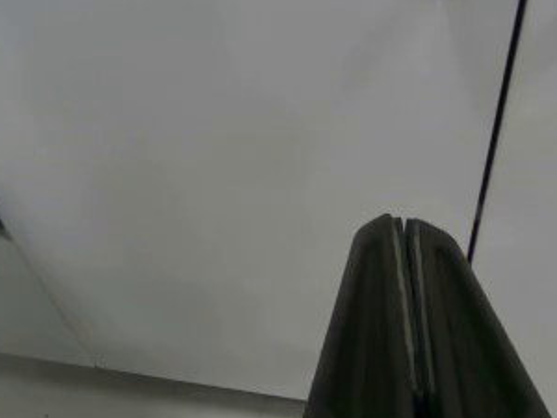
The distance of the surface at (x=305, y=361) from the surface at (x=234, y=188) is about 233 millimetres.
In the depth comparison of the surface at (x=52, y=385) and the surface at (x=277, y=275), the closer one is the surface at (x=277, y=275).
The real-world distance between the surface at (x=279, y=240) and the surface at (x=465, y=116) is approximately 176 millimetres.
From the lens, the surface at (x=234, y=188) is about 422 millimetres away.
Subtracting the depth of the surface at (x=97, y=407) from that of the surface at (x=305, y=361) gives -186 millimetres.
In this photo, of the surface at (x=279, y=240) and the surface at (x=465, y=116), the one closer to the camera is the surface at (x=465, y=116).
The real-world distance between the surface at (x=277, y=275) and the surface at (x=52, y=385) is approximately 454 millimetres.
